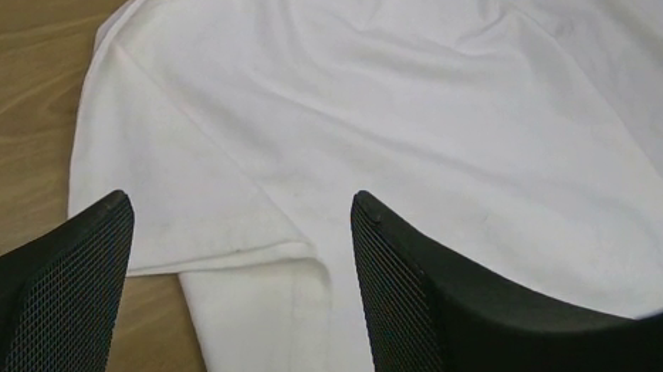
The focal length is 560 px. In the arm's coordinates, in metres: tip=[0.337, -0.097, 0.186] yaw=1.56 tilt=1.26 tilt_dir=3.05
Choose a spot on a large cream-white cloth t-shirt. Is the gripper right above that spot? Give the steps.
Large cream-white cloth t-shirt: pixel (462, 30)
Going straight down, the gripper lands at: (183, 280)
Error right in the image ≈ 0.193 m
Error up in the image ≈ 0.179 m
Image right, in the arm's axes = (cos(yaw), sin(yaw)) = (cos(1.56), sin(1.56)) = (0.011, 1.000)
Image up, in the arm's axes = (-sin(yaw), cos(yaw)) = (-1.000, 0.011)
Move = error right × image right + error up × image up = 0.193 × (0.011, 1.000) + 0.179 × (-1.000, 0.011) = (-0.177, 0.195) m
Goal = tip + move = (0.337, -0.097) + (-0.177, 0.195) = (0.160, 0.098) m
Length of the move = √((-0.177)² + 0.195²) = 0.263 m
Lined up (within 0.02 m)? 0.263 ≥ 0.02, so no
